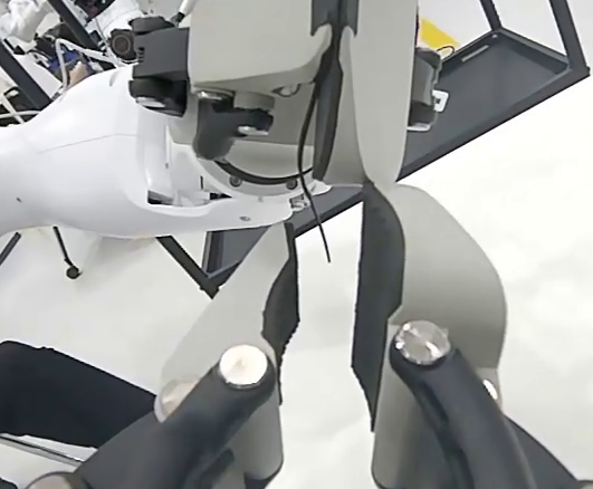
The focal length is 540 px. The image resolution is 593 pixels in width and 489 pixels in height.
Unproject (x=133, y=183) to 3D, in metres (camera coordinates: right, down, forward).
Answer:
(-0.095, -0.029, 0.311)

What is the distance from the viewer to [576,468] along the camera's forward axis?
0.792 ft

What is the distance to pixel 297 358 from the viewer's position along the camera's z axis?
1.320ft

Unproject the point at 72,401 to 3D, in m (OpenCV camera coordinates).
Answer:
(-0.370, 0.268, 0.922)

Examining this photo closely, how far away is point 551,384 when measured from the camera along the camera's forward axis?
27.5 cm

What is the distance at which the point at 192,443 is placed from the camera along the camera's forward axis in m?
0.077

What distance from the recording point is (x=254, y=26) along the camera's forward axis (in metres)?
0.102

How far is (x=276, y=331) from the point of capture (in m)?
0.103

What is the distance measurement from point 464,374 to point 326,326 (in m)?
0.336

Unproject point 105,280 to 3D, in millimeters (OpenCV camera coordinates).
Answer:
(-730, 170, 2098)

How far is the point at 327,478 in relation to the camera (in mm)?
315

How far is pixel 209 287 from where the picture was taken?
870 mm

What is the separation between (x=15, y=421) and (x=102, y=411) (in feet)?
0.424

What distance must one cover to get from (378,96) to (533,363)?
0.243m

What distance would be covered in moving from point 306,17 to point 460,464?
0.238ft

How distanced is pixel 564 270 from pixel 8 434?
94.2cm

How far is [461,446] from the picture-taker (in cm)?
6.9
